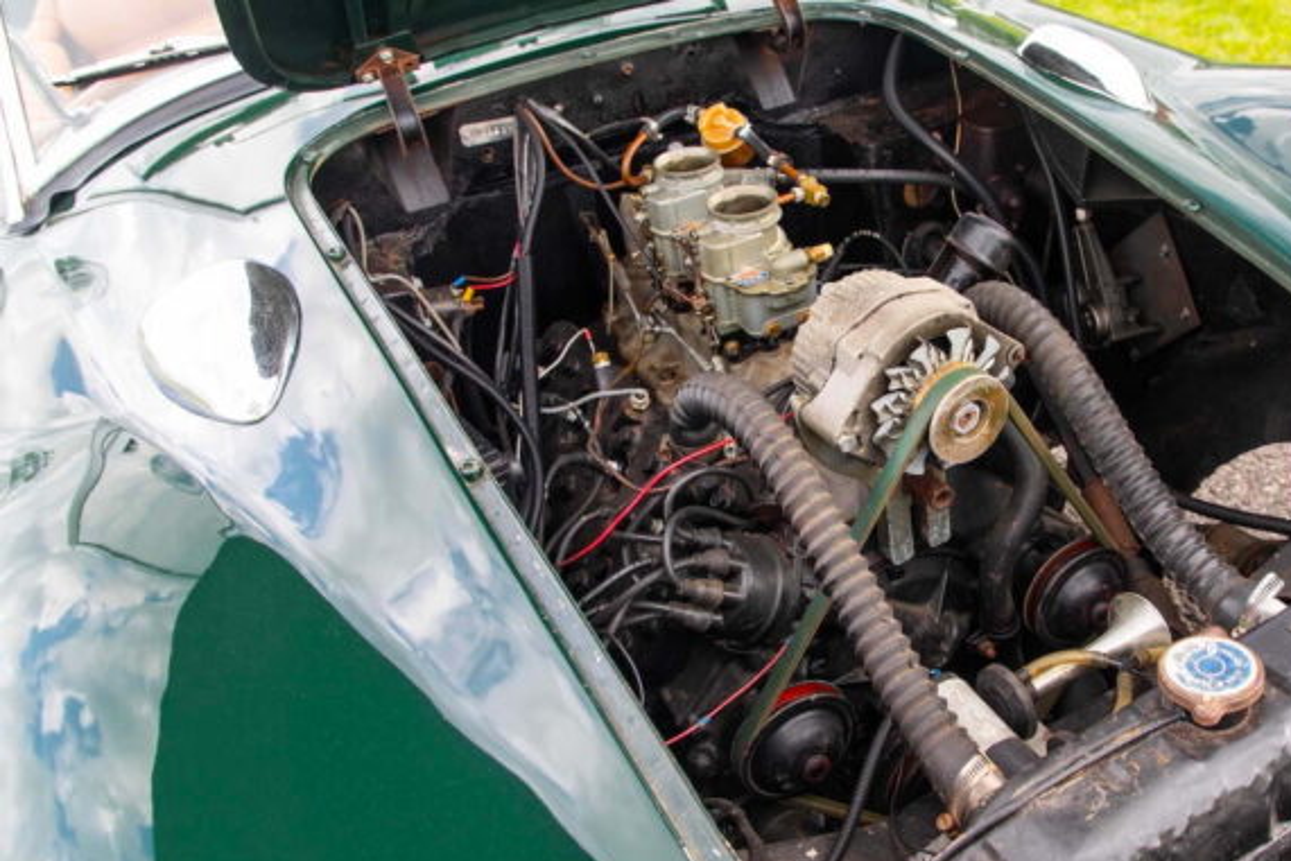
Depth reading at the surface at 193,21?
5.7 feet

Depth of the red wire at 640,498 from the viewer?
4.4 feet

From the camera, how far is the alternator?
3.9 feet

